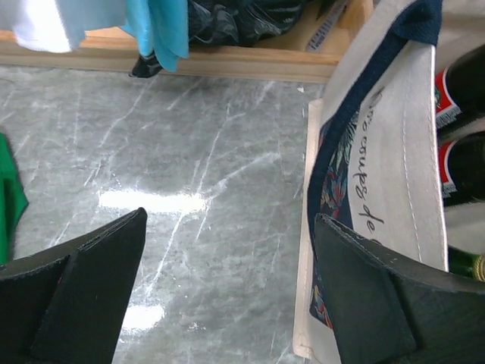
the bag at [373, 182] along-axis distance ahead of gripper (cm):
5.0
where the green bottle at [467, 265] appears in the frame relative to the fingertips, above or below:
below
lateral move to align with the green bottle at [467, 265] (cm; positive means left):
-18.9
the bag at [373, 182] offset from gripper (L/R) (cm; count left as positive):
-9.6
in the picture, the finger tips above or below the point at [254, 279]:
above
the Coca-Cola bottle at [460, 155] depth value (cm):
24.1
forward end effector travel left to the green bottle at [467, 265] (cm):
2.2
